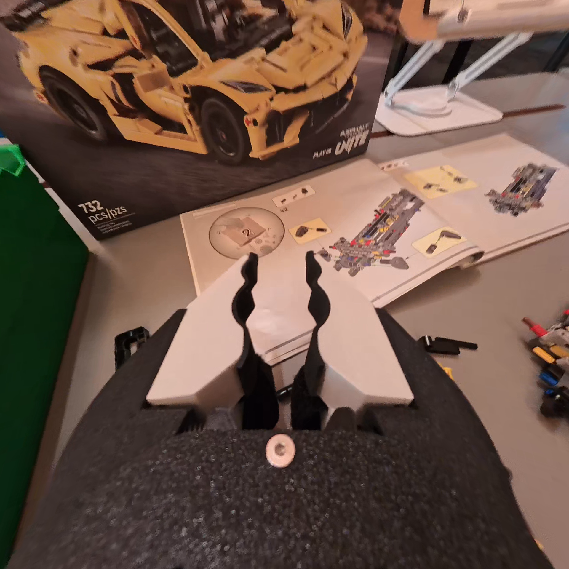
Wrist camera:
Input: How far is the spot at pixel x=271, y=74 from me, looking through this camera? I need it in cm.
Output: 23.2 centimeters.
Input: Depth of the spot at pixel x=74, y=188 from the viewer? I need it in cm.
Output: 21.8 centimeters.
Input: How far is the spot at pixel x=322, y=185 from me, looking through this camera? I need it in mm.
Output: 308 millimeters.
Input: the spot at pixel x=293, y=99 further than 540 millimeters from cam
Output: No.
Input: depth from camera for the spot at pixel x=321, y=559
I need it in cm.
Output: 3.7 centimeters.
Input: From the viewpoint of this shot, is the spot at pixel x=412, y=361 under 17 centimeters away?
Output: Yes.
